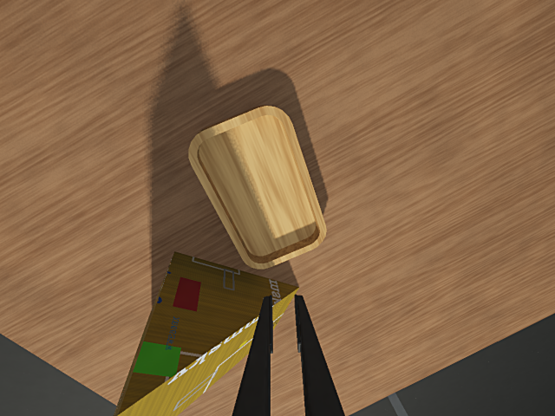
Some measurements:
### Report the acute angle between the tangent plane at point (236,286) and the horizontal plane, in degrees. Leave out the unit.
90

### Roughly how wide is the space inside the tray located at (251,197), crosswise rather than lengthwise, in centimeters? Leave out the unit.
6.6

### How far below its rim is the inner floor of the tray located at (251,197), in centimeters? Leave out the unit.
1.2

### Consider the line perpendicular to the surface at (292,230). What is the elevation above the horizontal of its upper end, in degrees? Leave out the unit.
90

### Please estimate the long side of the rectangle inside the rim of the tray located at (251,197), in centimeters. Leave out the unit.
11.5

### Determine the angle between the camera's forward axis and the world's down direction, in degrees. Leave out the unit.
26

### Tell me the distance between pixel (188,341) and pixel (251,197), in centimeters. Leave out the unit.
11.1

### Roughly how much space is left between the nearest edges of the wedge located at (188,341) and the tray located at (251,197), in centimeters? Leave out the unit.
1.8

